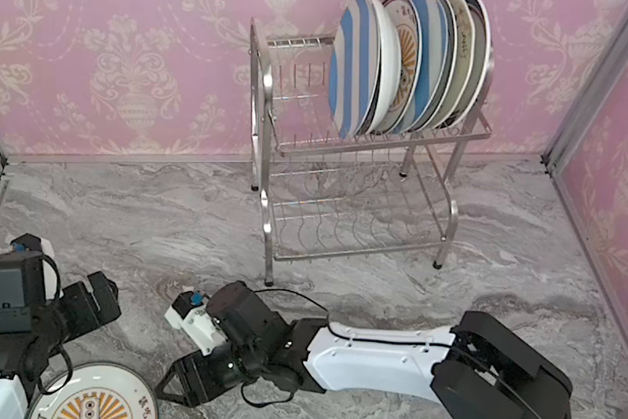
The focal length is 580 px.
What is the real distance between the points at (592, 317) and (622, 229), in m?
0.193
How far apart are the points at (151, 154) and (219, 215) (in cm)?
24.0
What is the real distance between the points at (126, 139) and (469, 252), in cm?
72.4
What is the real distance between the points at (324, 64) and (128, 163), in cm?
50.9
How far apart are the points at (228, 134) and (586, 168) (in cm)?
72.8
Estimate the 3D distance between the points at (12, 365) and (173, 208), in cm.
62.8
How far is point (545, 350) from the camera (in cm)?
95.8
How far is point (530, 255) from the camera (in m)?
1.079
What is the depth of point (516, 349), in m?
0.532
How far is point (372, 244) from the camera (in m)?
1.100
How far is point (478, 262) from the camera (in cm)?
107.5
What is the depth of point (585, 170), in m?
1.179
